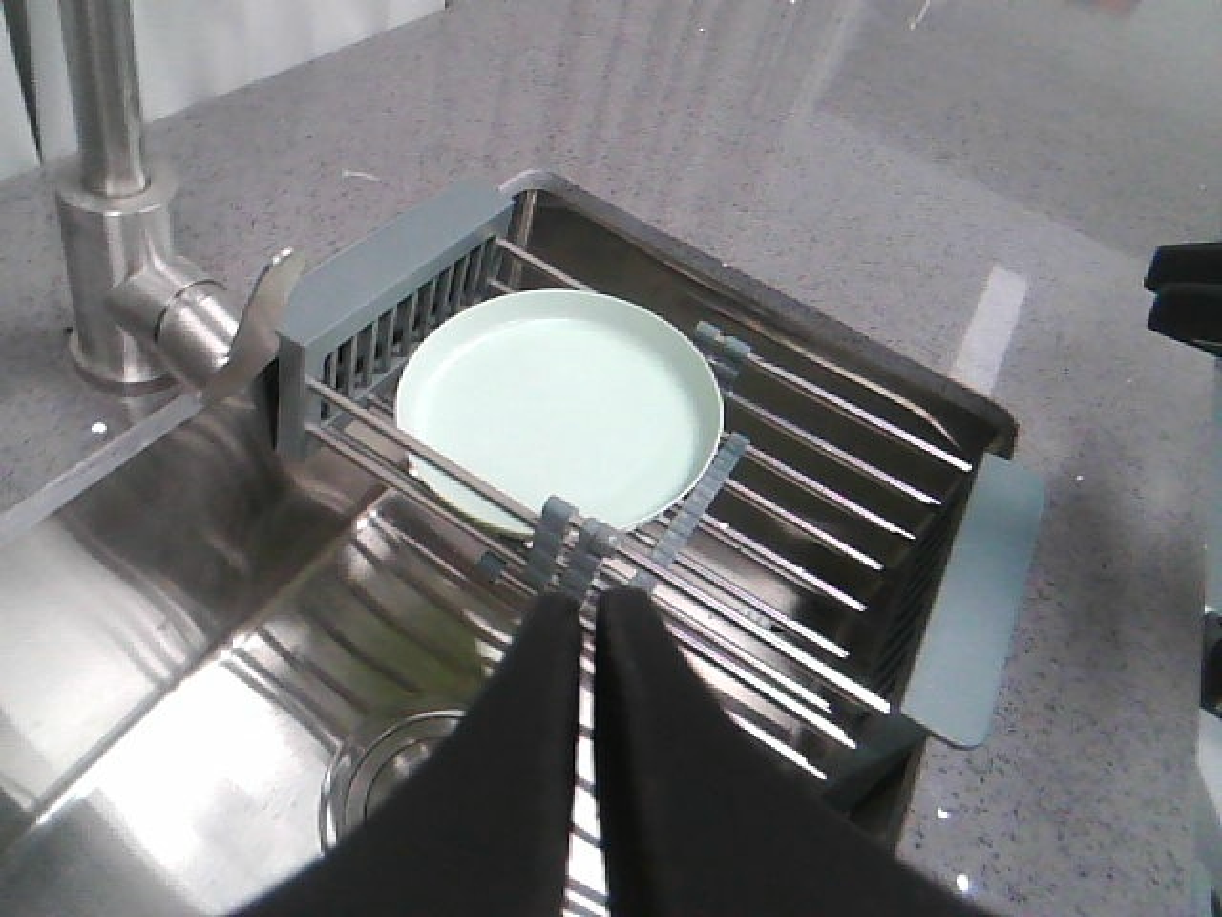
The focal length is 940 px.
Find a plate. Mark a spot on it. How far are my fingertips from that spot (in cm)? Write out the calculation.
Where the fingertips would meet: at (585, 652), depth ≈ 12.0 cm
Plate: at (566, 392), depth ≈ 56.3 cm
Ahead = object depth - fingertip depth = 56.3 - 12.0 = 44.3 cm
Right of the fingertips ≈ -1.1 cm
Down from the fingertips ≈ -4.5 cm
Distance = sqrt(ahead^2 + right^2 + down^2) = sqrt(44.3^2 + (-1.1)^2 + (-4.5)^2) = 44.5 cm
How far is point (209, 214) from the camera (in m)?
0.523
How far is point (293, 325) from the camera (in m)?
0.469
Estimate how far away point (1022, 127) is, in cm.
85.3
